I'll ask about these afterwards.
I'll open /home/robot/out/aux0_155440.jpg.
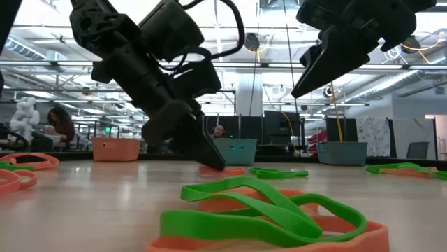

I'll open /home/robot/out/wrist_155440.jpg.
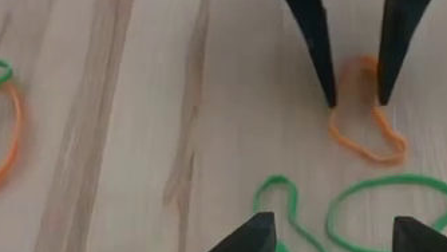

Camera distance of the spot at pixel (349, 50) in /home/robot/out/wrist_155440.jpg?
The spot at pixel (349, 50) in /home/robot/out/wrist_155440.jpg has a depth from the camera of 260 mm.

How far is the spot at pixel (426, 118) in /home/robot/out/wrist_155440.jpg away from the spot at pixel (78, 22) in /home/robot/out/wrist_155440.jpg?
The 3D distance between the spot at pixel (426, 118) in /home/robot/out/wrist_155440.jpg and the spot at pixel (78, 22) in /home/robot/out/wrist_155440.jpg comes to 214 mm.

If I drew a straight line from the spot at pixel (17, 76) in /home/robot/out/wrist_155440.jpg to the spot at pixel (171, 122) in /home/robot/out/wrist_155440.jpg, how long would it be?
The distance of the spot at pixel (17, 76) in /home/robot/out/wrist_155440.jpg from the spot at pixel (171, 122) in /home/robot/out/wrist_155440.jpg is about 92 mm.

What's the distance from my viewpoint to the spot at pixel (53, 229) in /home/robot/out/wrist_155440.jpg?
Seen from the camera, the spot at pixel (53, 229) in /home/robot/out/wrist_155440.jpg lies at a depth of 223 mm.

